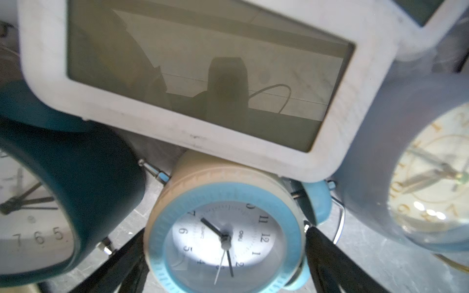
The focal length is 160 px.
If the image is split into two equal columns numbered 0 and 1 from the left, which holds the dark teal clock located at column 76, row 183, column 1 or column 0?
Column 0.
From which side should air be blown at the pale blue clock located at column 418, row 177 to move it away from the photo's middle, right or left?
Left.
Is the list [the white rectangular clock located at column 202, row 84, the dark teal clock located at column 76, row 183] already sorted by image x from smallest to largest, with x growing rightward?
No.
To look directly at the pale blue clock located at column 418, row 177, should a person facing the camera head-on turn right or left?
Left.
